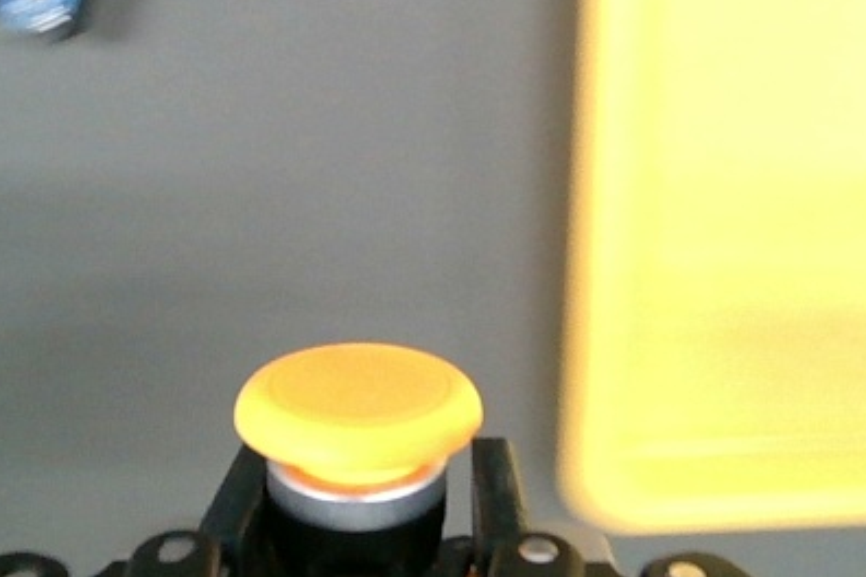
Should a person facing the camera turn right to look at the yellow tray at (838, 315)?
no

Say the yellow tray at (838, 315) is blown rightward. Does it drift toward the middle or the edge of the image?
the edge

